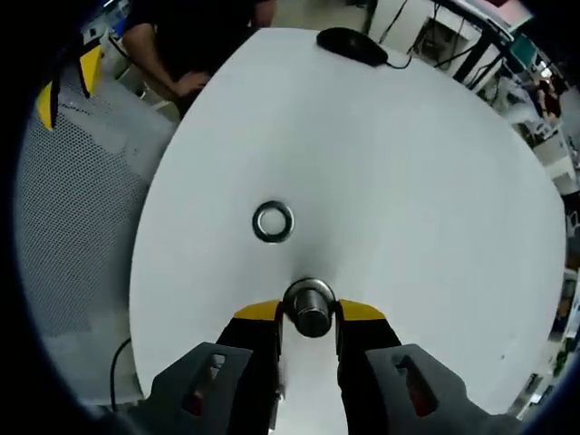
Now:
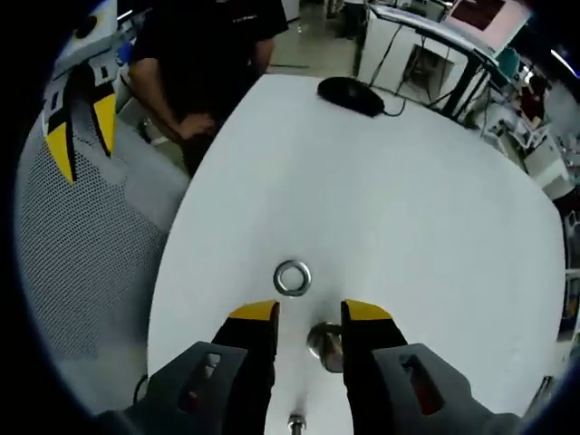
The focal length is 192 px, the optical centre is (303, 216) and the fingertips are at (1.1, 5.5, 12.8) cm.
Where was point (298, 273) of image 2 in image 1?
[280, 217]
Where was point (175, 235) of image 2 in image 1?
[158, 183]
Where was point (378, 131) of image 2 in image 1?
[380, 85]
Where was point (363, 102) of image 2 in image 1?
[365, 53]
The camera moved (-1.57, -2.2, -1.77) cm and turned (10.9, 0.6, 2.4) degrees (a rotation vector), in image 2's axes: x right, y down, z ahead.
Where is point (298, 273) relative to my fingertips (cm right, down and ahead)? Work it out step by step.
Match in image 1: (280, 217)
Lens distortion: small
Without the rotation = (280, 217) rotated by (-10.9, -0.6, -2.4) degrees = (278, 255)
Disparity in x = 278 - 298 = -20 px
Pixels from centre = 278 - 303 = -25 px
Depth = (focal length × move right - pixels from centre × move ahead) / disparity = (192 × (-1.57) - (-25) × (-1.77)) / (-20) = (-301.44 - 44.25) / (-20) = -345.69 / (-20) = 17.3 cm
Right of the camera ≈ -0.5 cm
Down from the camera ≈ 5.3 cm
From the fingertips = (right, down, depth) - fingertips = (-0.5, 5.3, 17.3) - (1.1, 5.5, 12.8) = (-1.6, -0.2, 4.5) cm
Would closing now pinch that exact spot? no
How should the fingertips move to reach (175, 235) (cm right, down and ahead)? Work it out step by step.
Match in image 1: (158, 183)
Lens distortion: too large to triangulate
Depth by eye ≈ 19.1 cm
Right of the camera ≈ -15.2 cm
Down from the camera ≈ 2.2 cm
From the fingertips = (right, down, depth) - fingertips = (-15.2, 2.2, 19.1) - (1.1, 5.5, 12.8) = (-16.3, -3.3, 6.3) cm
Would closing now pinch that exact spot? no
